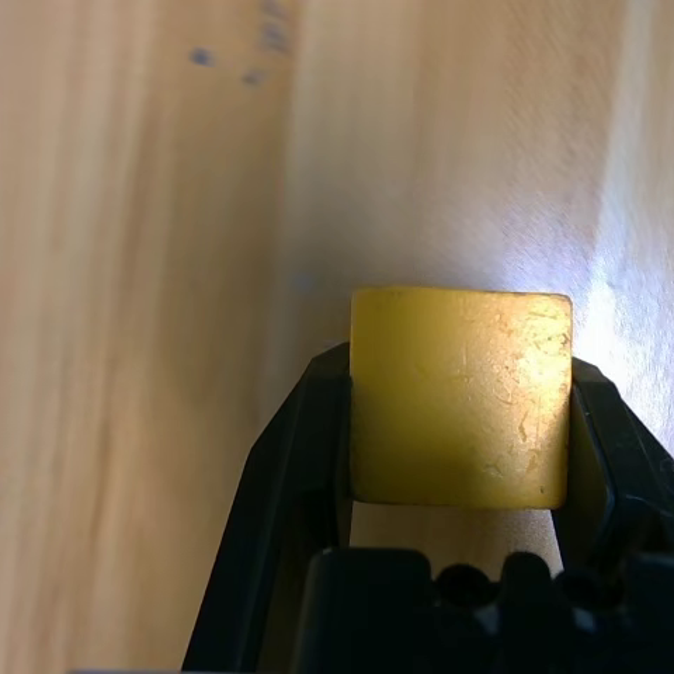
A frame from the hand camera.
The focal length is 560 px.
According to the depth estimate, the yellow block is four inches from the camera.
